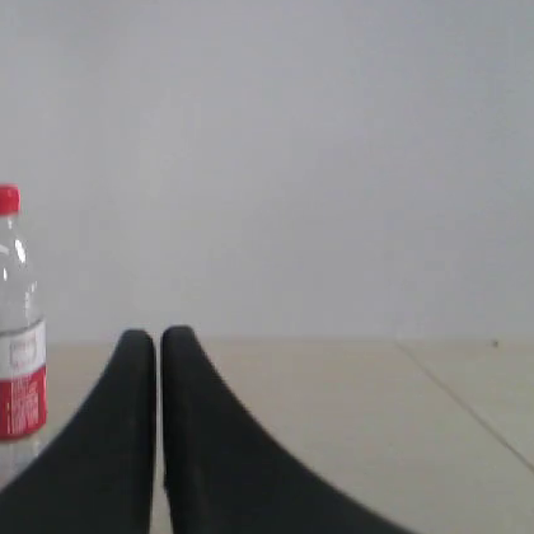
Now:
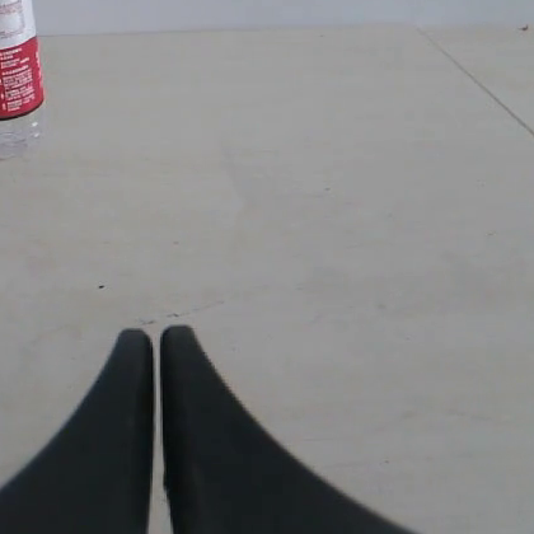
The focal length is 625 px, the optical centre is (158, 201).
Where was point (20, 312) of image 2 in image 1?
out of view
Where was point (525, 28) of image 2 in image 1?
[496, 343]
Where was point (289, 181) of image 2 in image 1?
hidden
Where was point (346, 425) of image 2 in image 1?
out of view
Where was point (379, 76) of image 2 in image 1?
[364, 392]
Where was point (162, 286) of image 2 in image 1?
out of view
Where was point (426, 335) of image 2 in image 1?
out of view
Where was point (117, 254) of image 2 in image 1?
out of view
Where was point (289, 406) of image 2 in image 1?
out of view
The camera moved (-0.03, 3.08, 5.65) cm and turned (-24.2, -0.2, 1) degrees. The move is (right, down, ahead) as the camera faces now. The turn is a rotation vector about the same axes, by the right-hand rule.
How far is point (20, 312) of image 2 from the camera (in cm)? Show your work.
Match in image 1: out of view, so can't triangulate
Estimated depth ≈ 34.4 cm
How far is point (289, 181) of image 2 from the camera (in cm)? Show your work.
Match in image 1: hidden, so can't triangulate
Estimated depth ≈ 45.7 cm
